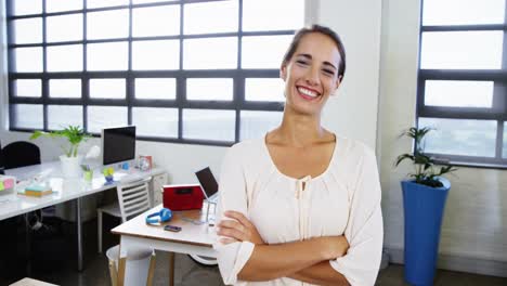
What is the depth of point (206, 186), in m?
2.73
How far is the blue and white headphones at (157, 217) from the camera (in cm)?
254.5
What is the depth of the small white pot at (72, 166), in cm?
389.6
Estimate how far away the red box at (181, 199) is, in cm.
279.5
